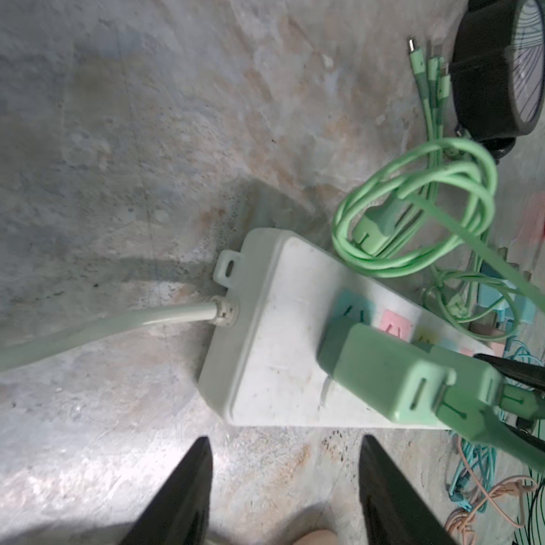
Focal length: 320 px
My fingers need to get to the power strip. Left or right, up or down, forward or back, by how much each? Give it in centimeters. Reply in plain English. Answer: To bring the fingertips to the power strip, the gripper must move 0.4 cm to the right, 2.1 cm up and 5.6 cm forward.
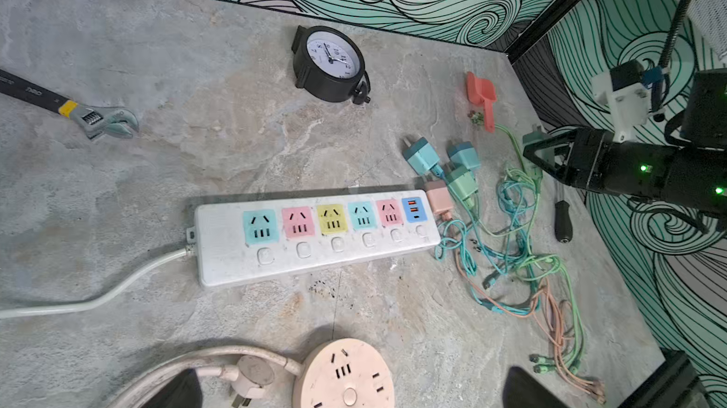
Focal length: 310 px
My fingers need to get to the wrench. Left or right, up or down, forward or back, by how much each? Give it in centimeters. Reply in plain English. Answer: To bring the fingertips to the wrench, the gripper must move 24.8 cm to the left, 1.2 cm up and 27.2 cm forward.
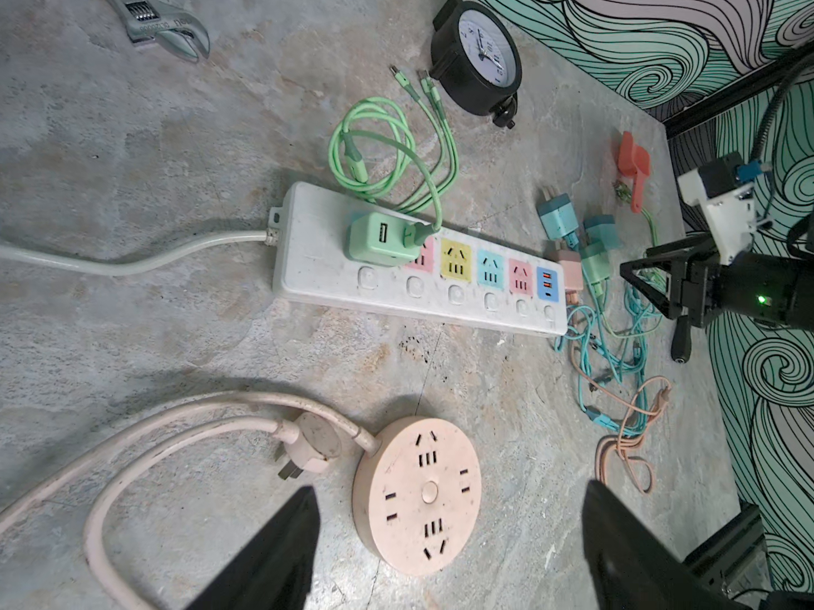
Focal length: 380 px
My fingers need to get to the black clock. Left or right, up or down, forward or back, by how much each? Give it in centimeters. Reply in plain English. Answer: To bring the fingertips to the black clock, the gripper must move 3.0 cm to the right, 12.3 cm up and 42.4 cm forward.
